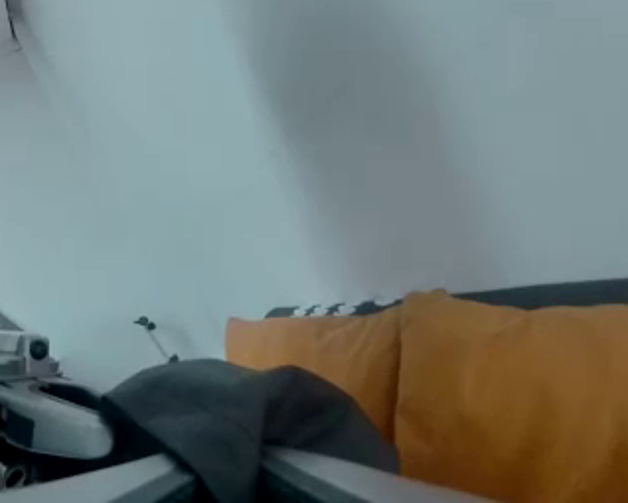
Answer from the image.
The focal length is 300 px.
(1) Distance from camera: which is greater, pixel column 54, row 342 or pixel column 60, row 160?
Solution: pixel column 60, row 160
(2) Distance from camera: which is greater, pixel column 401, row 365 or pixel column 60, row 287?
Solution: pixel column 60, row 287
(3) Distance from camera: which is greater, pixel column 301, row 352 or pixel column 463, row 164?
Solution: pixel column 301, row 352
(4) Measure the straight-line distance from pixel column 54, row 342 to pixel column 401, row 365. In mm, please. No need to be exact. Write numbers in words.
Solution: one thousand four hundred sixty-four millimetres
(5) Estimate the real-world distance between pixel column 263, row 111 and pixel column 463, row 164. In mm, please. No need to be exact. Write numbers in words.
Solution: three hundred twelve millimetres
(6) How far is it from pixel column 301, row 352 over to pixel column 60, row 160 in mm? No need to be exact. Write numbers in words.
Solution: one thousand five hundred fifty-five millimetres
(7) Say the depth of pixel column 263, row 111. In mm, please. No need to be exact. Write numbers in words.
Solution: four hundred seventy-eight millimetres
